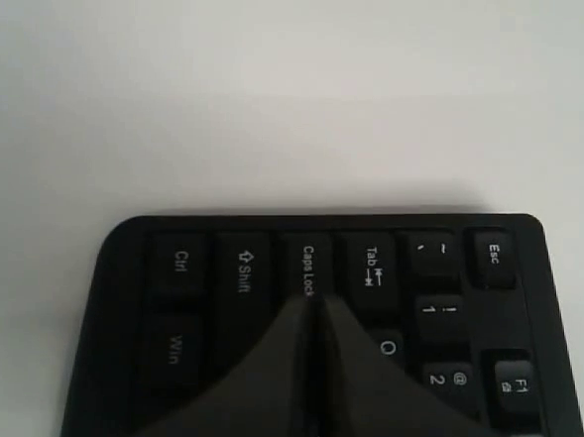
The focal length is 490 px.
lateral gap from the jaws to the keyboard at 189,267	left 36 millimeters
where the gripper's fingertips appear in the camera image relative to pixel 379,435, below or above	above
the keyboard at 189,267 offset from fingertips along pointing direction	28 millimeters
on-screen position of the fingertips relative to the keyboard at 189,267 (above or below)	below
